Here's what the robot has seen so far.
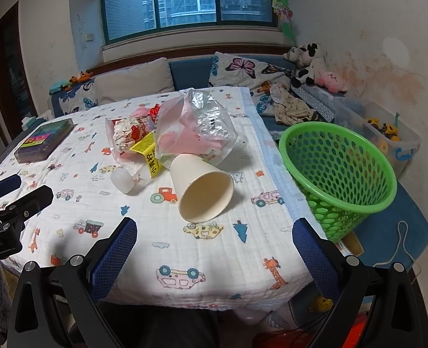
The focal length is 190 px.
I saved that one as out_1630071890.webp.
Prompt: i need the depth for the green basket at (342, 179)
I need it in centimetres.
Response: 43.9 centimeters

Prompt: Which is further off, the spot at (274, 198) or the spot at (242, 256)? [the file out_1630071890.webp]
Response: the spot at (274, 198)

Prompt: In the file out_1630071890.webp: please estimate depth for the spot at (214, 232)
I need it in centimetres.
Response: 23.1 centimeters

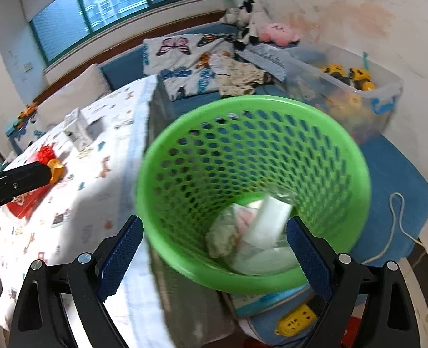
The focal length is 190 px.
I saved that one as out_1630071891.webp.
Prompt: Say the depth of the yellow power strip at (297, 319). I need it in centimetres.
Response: 28.5 centimeters

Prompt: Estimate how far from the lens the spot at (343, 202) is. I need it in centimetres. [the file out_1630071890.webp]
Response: 23.6 centimeters

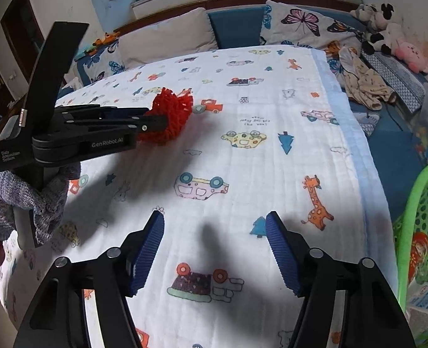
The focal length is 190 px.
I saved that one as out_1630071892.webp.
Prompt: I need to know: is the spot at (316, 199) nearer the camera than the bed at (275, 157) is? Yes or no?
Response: yes

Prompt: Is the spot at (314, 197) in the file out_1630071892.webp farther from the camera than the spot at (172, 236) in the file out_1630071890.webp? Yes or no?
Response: no

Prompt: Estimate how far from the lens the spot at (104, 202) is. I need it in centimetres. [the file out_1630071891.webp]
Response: 22.3 centimeters

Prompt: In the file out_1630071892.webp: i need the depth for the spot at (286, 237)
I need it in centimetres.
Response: 8.9 centimeters

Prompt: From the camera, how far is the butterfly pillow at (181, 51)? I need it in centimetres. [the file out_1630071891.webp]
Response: 98.7 centimeters

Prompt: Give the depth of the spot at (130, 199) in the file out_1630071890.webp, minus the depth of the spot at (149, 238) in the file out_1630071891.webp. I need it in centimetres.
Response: 11.1 centimeters

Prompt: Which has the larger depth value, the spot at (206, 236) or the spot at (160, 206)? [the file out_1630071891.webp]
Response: the spot at (206, 236)

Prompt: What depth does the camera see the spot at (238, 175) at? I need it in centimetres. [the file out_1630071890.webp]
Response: 30.9 centimeters

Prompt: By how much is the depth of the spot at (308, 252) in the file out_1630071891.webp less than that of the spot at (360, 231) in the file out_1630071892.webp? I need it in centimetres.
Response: 3.8 centimeters

